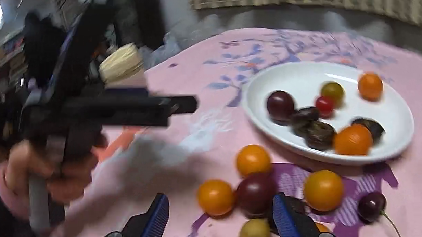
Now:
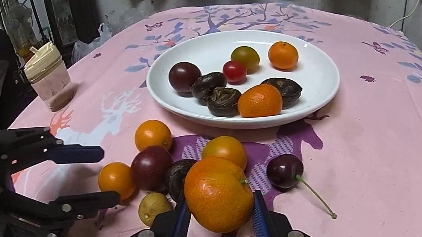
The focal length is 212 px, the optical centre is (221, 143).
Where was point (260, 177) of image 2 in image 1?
[349, 210]
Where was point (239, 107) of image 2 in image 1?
[335, 144]
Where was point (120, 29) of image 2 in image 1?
[189, 40]
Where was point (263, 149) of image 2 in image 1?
[351, 184]
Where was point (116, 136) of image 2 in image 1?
[207, 153]
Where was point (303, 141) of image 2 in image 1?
[382, 179]
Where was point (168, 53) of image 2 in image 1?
[259, 78]
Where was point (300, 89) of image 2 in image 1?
[382, 130]
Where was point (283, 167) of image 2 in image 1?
[373, 203]
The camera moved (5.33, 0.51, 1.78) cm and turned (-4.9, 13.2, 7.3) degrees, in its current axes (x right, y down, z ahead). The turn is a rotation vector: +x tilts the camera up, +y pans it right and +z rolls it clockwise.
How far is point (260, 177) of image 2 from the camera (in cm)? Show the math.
In image 1: (349, 210)
Lens distortion: too large to triangulate
Estimated depth ≈ 17.9 cm
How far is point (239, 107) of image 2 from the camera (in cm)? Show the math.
In image 1: (335, 144)
Lens distortion: too large to triangulate
Estimated depth ≈ 20.3 cm
